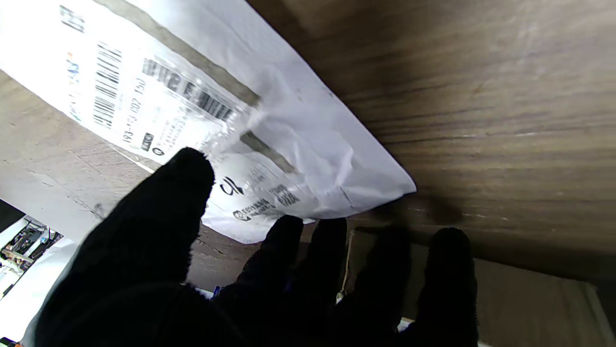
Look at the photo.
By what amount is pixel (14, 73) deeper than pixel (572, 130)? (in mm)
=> 78
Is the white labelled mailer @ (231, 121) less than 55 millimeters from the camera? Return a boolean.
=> false
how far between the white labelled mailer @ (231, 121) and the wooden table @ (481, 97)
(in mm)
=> 99
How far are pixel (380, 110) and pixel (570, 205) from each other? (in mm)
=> 88
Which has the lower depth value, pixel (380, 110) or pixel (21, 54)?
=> pixel (380, 110)
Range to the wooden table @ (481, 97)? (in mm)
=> 85
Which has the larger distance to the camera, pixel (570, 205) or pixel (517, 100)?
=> pixel (570, 205)
